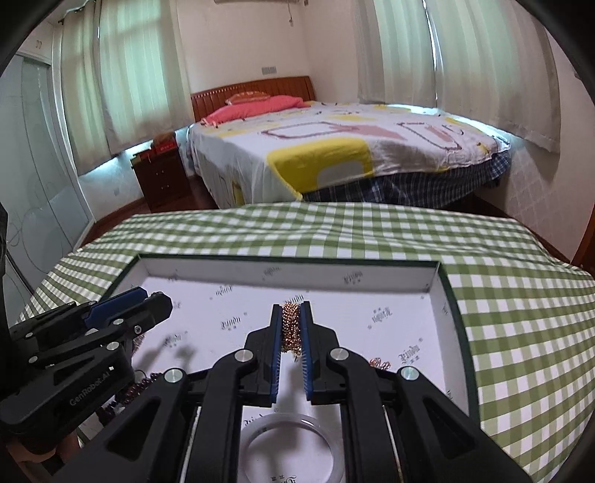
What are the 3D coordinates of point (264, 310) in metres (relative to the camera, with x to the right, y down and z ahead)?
(-0.022, 0.048, 0.195)

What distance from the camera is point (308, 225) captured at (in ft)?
1.051

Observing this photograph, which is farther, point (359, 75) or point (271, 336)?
point (359, 75)

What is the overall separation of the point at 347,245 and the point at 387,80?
5.769 feet

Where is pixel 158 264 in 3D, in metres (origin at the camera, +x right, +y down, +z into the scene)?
(-0.156, 0.011, 0.240)

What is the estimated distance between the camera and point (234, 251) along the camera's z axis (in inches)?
10.49

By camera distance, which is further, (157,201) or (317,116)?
(157,201)

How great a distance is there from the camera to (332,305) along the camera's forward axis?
0.619 feet

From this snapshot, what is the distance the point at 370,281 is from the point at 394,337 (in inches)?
2.14

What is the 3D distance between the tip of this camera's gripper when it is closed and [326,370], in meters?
0.061

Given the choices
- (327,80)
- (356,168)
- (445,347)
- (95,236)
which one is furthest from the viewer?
(327,80)

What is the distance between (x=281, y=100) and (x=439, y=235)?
2.031 metres

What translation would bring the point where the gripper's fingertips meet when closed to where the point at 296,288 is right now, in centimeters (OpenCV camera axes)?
(0.6, -0.6, 8.0)

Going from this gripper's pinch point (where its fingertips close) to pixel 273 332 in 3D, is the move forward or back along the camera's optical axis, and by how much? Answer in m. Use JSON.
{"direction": "back", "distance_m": 0.040}

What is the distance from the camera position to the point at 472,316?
0.150 meters

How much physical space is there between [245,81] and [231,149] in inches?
84.06

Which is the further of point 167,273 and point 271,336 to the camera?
point 167,273

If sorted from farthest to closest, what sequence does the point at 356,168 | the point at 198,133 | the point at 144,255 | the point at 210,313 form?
the point at 198,133
the point at 356,168
the point at 144,255
the point at 210,313

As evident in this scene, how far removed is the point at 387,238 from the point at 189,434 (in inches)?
11.38

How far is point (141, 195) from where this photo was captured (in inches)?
78.03

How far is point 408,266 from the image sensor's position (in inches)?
6.80

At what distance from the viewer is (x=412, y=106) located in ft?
3.883

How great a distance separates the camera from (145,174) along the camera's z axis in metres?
1.617

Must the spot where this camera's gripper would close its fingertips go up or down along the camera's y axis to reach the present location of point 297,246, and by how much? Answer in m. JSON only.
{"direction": "up", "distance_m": 0.047}

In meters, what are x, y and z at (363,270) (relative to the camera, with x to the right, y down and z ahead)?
(0.062, 0.013, 0.185)

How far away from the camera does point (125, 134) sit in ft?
4.949

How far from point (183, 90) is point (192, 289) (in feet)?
7.453
